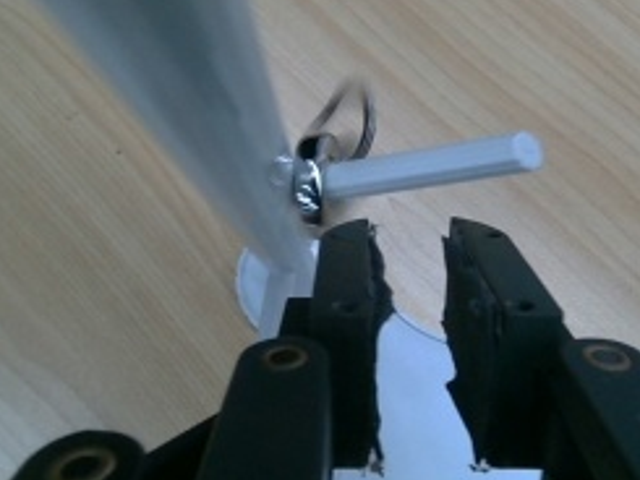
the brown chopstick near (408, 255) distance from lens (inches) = brown chopstick not visible
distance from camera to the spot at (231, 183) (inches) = 4.1
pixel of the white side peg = (424, 165)
